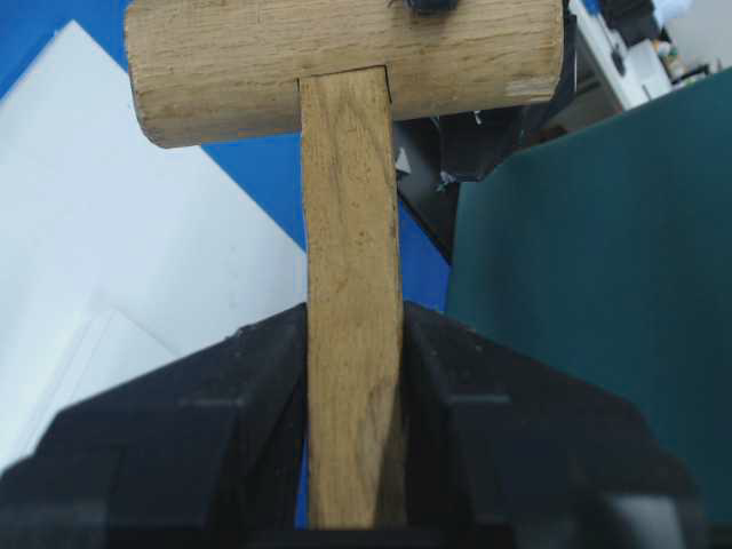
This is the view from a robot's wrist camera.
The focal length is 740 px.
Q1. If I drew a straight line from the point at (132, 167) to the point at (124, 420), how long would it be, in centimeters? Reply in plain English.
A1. Measured point to point, the point at (132, 167) and the point at (124, 420) are 35.7 centimetres apart.

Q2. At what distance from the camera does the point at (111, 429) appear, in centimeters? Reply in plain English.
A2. The point at (111, 429) has a depth from the camera of 7.5 centimetres.

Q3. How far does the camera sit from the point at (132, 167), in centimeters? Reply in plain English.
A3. From the lens, the point at (132, 167) is about 40.9 centimetres away.

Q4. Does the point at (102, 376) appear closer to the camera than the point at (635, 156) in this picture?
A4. Yes

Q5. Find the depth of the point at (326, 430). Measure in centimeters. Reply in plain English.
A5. The range from the camera to the point at (326, 430) is 12.2 centimetres.

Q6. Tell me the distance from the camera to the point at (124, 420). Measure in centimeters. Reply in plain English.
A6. The camera is separated from the point at (124, 420) by 7.6 centimetres.

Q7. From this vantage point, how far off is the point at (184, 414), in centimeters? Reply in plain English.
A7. From the lens, the point at (184, 414) is about 7.7 centimetres away.

